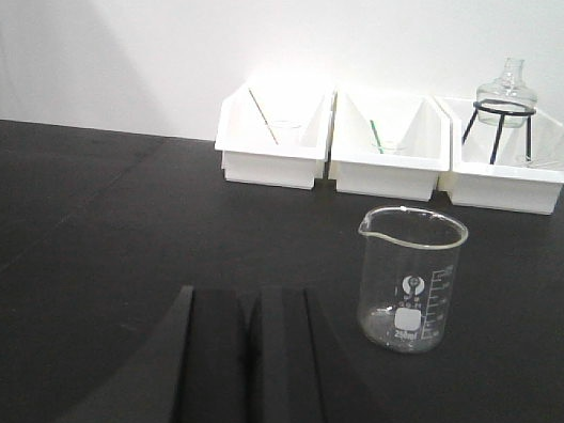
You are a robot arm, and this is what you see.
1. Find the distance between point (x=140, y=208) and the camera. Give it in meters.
0.655 m
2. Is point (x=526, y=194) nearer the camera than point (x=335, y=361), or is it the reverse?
point (x=335, y=361)
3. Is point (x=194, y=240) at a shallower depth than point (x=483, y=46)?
yes
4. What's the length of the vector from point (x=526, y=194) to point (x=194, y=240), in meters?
0.451 m
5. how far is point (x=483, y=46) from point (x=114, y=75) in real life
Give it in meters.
0.634 m
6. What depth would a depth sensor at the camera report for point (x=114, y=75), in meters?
0.940 m
